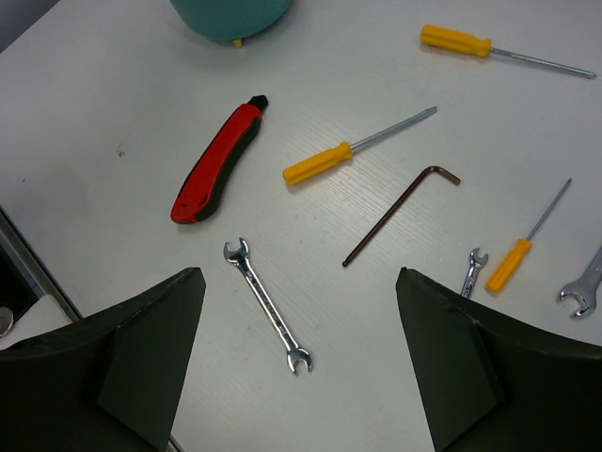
If you're looking at the small screwdriver at pixel (527, 240) in the image and want to look at the orange screwdriver at pixel (324, 161) next, which way do you shift your gaze, left or right?
1: right
2: left
2

If a zoomed-in crop is centered on the small screwdriver at pixel (527, 240) and I want it on the orange screwdriver at pixel (324, 161) instead, which way do I slide the crop, right or left?
1: right
2: left
2

